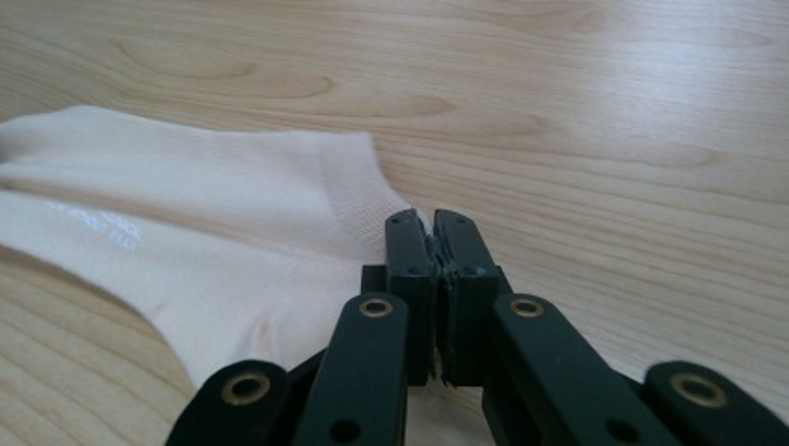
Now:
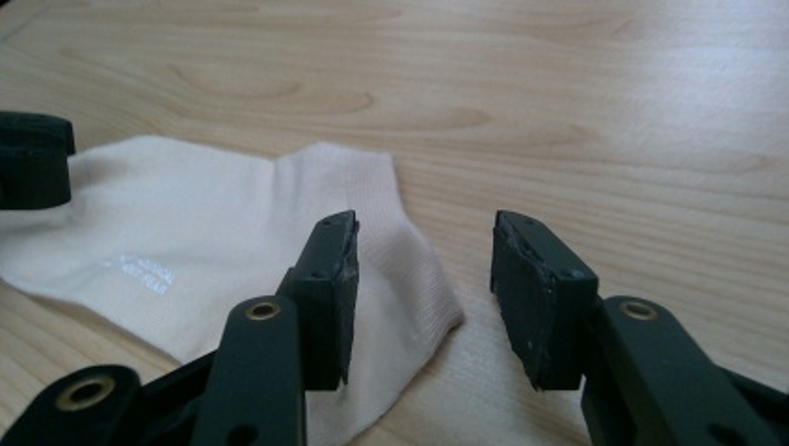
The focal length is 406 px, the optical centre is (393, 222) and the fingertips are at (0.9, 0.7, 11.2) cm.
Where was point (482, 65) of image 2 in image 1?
[445, 52]
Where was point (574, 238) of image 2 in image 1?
[533, 231]
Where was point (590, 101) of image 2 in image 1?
[552, 92]
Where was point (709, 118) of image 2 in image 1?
[664, 112]
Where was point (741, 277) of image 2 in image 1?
[690, 270]
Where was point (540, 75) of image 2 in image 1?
[503, 64]
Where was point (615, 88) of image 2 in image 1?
[576, 80]
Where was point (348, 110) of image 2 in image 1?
[306, 94]
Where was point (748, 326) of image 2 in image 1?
[695, 317]
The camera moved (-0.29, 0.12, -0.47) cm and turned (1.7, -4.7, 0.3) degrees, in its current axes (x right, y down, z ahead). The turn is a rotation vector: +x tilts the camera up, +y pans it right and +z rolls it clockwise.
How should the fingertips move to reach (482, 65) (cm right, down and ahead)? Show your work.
Same point in image 1: (445, 52)
Lens distortion: small
Corrected for the turn = (445, 52) rotated by (-1.7, 4.7, -0.3) degrees = (478, 63)
Disparity in x = 478 - 482 = -4 px, too small to triangulate
Depth ≈ 16.8 cm
Right of the camera = (x - centre x) · depth / focal length = (482 - 393) · 16.8 / 406 = 3.7 cm
Down from the camera = (y - centre y) · depth / focal length = (65 - 222) · 16.8 / 406 = -6.5 cm
From the fingertips = (right, down, depth) - fingertips = (3.7, -6.5, 16.8) - (0.9, 0.7, 11.2) = (2.8, -7.2, 5.6) cm
Between the fingers? no
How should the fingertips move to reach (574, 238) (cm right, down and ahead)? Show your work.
Same point in image 1: (533, 231)
Lens distortion: small
Corrected for the turn = (533, 231) rotated by (-1.7, 4.7, -0.3) degrees = (572, 243)
Disparity in y = 243 - 238 = 5 px, too small to triangulate
Depth ≈ 11.7 cm
Right of the camera = (x - centre x) · depth / focal length = (574 - 393) · 11.7 / 406 = 5.2 cm
Down from the camera = (y - centre y) · depth / focal length = (238 - 222) · 11.7 / 406 = 0.5 cm
From the fingertips = (right, down, depth) - fingertips = (5.2, 0.5, 11.7) - (0.9, 0.7, 11.2) = (4.3, -0.2, 0.5) cm
Between the fingers? maybe
